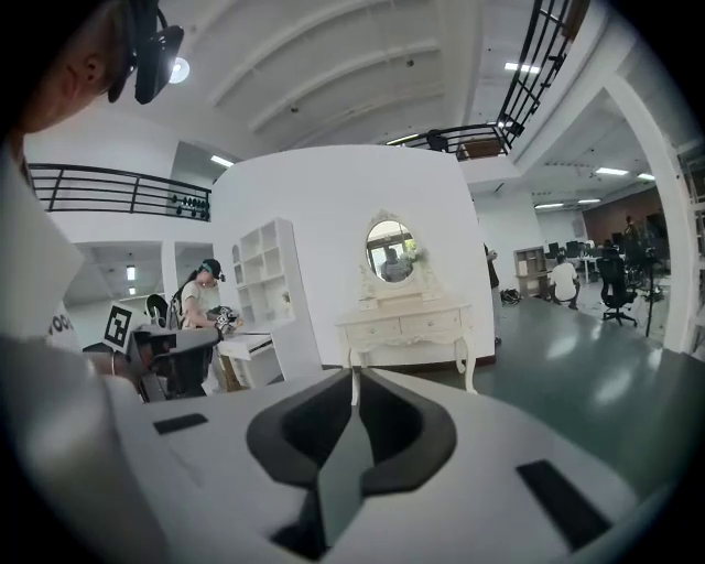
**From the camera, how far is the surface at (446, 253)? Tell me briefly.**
It's 1.31 metres away.

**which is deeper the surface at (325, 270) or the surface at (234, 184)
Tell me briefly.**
The surface at (234, 184) is the farther one.

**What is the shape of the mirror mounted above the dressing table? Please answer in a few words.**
Oval

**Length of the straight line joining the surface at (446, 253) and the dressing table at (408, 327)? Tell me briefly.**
Best guess: 0.74 metres.

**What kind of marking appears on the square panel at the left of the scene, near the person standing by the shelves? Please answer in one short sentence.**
It bears a black-and-white, blocky square marker pattern.

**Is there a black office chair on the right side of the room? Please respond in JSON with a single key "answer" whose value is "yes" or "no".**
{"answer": "yes"}

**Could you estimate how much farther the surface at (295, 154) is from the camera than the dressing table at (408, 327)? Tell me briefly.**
Just about 0.72 metres.

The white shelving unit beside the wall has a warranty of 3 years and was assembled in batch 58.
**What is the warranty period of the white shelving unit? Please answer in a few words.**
3 years

